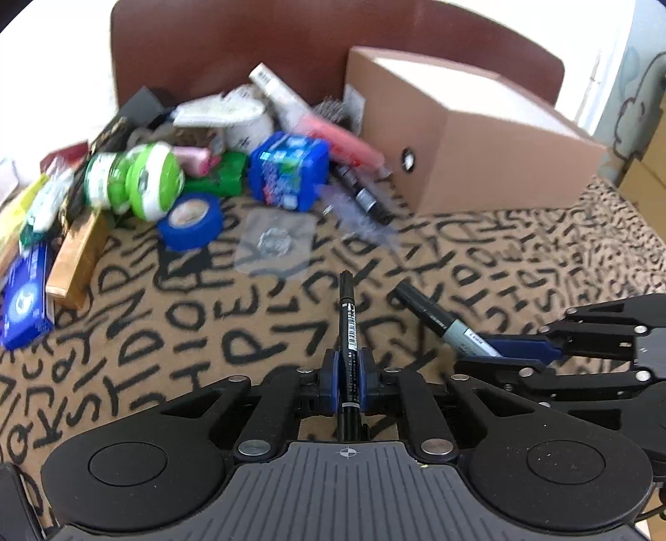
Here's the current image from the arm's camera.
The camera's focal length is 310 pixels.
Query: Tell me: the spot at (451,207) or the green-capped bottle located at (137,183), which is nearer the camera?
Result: The green-capped bottle located at (137,183).
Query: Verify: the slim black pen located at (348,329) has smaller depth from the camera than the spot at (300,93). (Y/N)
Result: Y.
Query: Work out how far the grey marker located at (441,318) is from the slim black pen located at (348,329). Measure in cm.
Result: 7 cm.
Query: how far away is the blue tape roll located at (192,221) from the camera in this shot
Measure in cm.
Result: 23 cm.
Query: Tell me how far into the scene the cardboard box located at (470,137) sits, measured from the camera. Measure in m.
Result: 0.24 m.
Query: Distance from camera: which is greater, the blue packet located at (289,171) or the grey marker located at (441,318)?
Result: The blue packet.
